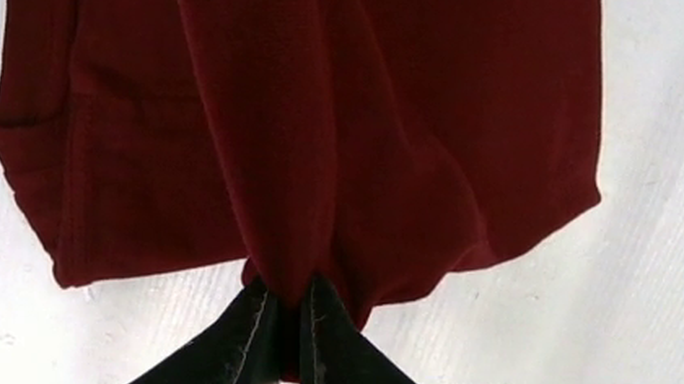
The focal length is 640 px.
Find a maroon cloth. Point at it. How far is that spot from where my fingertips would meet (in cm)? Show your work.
Where the fingertips would meet: pixel (293, 289), depth ≈ 14.9 cm
Maroon cloth: pixel (311, 56), depth ≈ 15.1 cm
Ahead = object depth − fingertip depth = 15.1 − 14.9 = 0.2 cm
Right of the fingertips ≈ 0.4 cm
Down from the fingertips ≈ -5.5 cm
Distance = √(ahead² + right² + down²) = √(0.2² + 0.4² + (-5.5)²) = 5.5 cm
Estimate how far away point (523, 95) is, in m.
0.236
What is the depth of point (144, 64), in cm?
23.6
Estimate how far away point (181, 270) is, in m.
0.269
